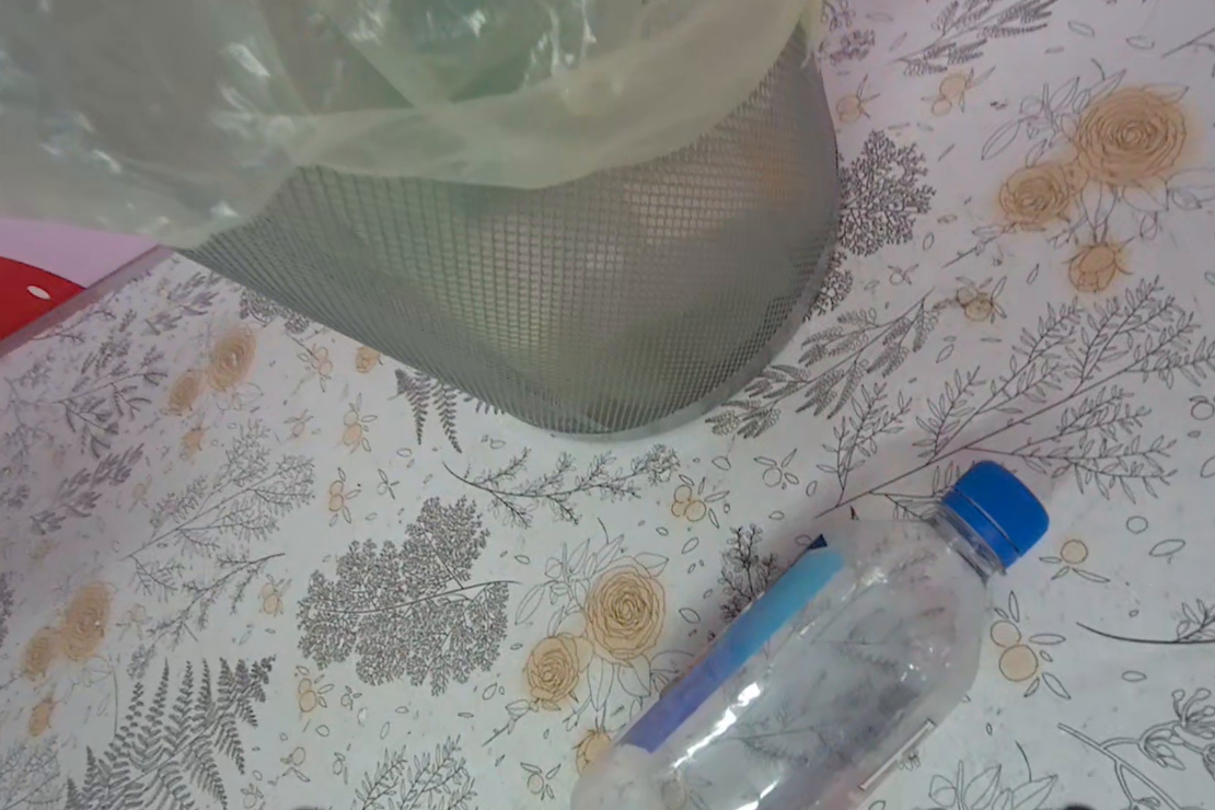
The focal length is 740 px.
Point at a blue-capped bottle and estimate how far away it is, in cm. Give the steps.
Position in the image: (844, 663)
Opposite edges: (738, 619), (888, 769)
Span in the image = sqrt((888 - 738)^2 + (769 - 619)^2) = 212 px
Physical span ≈ 7.7 cm
Distance = focal length * physical span / span in the image = 740 * 7.7 / 212 = 26.9 cm
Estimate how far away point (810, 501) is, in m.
0.31
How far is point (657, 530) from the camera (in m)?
0.33
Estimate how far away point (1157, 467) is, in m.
0.27
